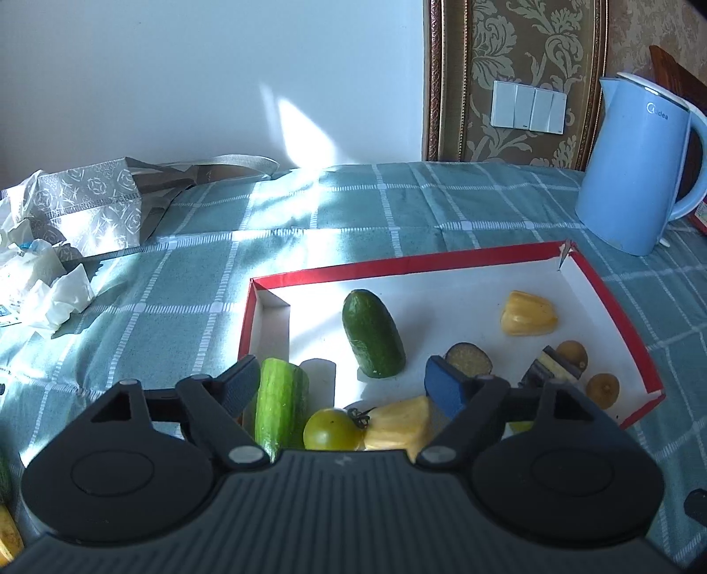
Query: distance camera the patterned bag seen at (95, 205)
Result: 344 millimeters
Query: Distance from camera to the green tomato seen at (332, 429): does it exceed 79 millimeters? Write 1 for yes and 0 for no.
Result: 1
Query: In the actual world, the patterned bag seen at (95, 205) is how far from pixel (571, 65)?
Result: 843 millimeters
